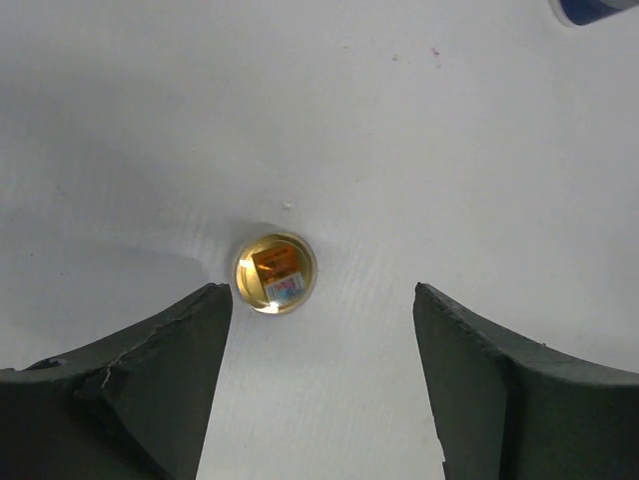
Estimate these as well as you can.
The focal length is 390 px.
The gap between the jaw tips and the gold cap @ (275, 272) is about 1.3 inches.
